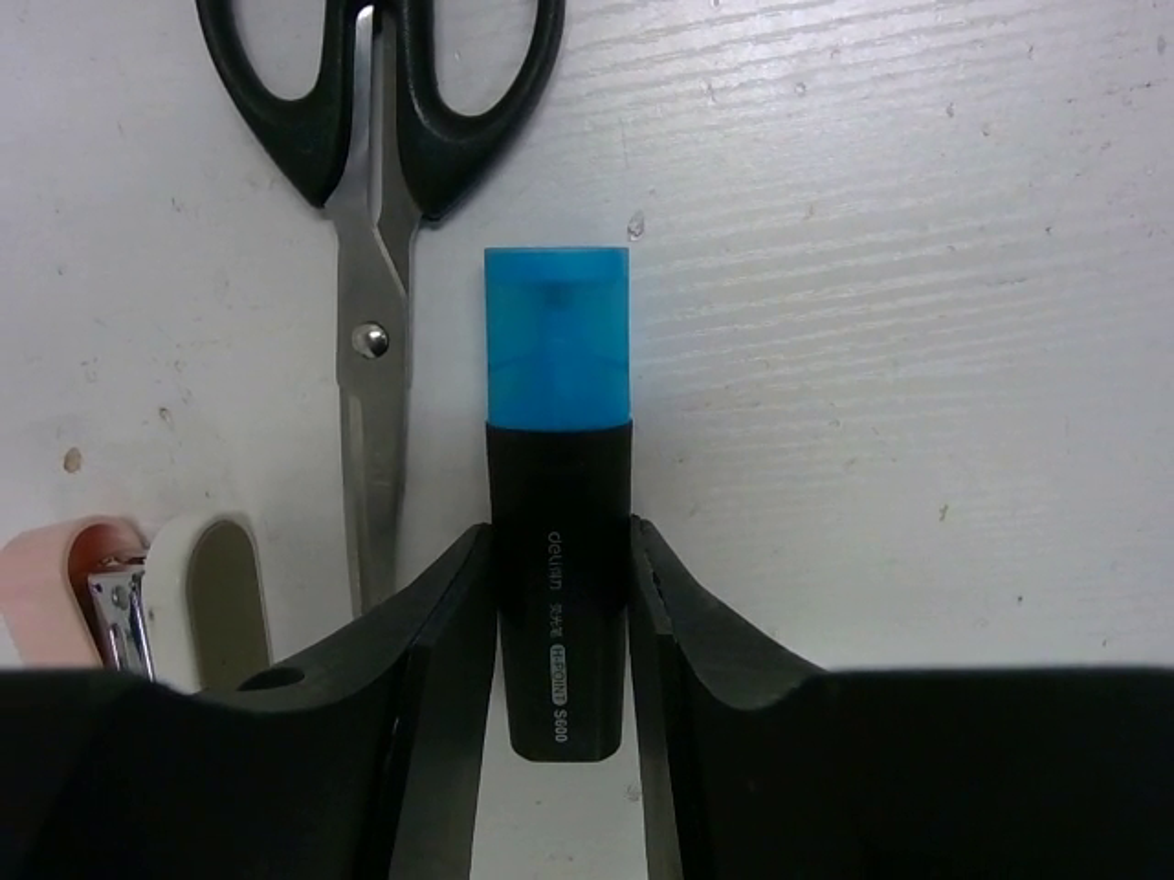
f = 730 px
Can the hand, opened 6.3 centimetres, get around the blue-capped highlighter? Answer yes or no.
yes
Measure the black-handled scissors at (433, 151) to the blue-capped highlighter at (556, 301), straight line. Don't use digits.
four centimetres
